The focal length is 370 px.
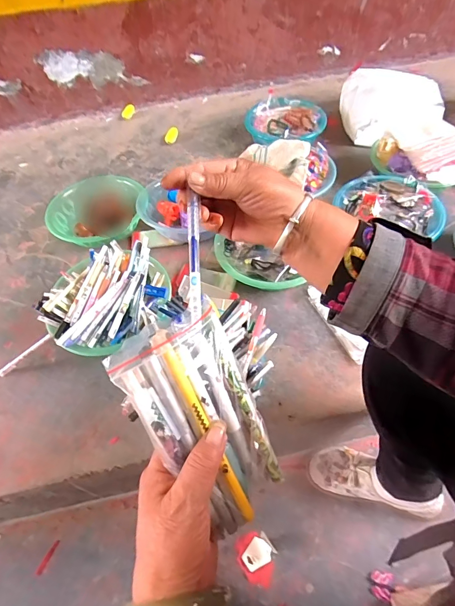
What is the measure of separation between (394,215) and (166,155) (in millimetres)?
690

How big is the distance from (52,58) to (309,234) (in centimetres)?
125.3

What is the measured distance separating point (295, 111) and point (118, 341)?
837mm

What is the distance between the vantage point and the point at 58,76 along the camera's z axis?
1.19m

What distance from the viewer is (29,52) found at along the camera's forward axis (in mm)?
1127

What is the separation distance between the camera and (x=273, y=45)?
1.26 meters

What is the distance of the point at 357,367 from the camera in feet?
2.17

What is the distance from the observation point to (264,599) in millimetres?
629

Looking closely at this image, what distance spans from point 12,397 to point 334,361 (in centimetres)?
59.7

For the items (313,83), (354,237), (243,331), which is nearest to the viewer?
(354,237)

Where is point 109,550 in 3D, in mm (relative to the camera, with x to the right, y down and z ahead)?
(-220, 461, 688)

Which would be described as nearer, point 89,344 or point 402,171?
point 89,344

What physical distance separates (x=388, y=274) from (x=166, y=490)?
25.0cm

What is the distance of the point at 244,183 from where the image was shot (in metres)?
0.32

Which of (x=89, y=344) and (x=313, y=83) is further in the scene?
(x=313, y=83)

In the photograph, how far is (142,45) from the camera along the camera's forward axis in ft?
3.84

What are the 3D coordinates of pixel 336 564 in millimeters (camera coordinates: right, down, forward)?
(191, 461, 657)

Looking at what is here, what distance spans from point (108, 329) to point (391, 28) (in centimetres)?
144.2

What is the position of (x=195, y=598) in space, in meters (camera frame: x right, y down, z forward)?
(-0.020, 0.186, 0.234)

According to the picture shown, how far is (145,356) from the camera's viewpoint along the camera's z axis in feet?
0.86

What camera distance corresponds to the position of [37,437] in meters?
0.63

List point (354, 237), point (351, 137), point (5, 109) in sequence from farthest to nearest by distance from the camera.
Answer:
point (5, 109), point (351, 137), point (354, 237)

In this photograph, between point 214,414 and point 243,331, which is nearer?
point 214,414
